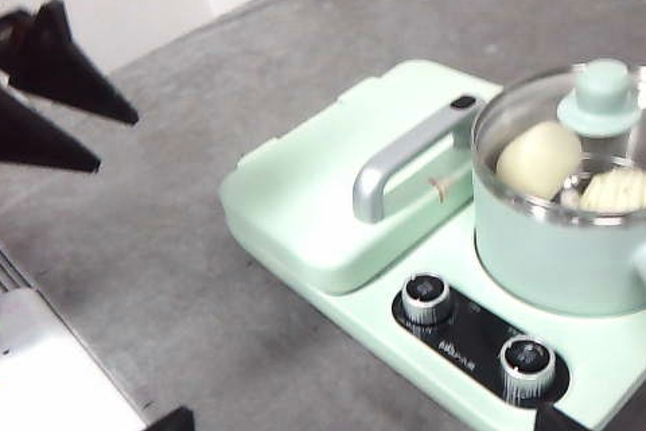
Right or left? Which way must the black control strip near (x=481, y=337) be moved for it to appear horizontally centred in the photo?
A: left
B: right
A
Tell me if the gripper is on the right or left side of the smooth round bun near (x=537, y=158) as shown in the photo.
A: right
B: left
B
With the black control strip near (x=481, y=337) as the fixed target, is the smooth round bun near (x=537, y=158) moved down or up in the image?
A: up
B: down
B
Say the robot moves its gripper 20 cm forward in the direction it's pointing. Would the fingertips end up past where they'd be level with the smooth round bun near (x=537, y=158)?
A: Yes
B: No
B
If we drive the gripper forward 40 cm, do the fingertips go past the point where they'd be even with the black control strip near (x=481, y=337)?
A: Yes
B: No
A
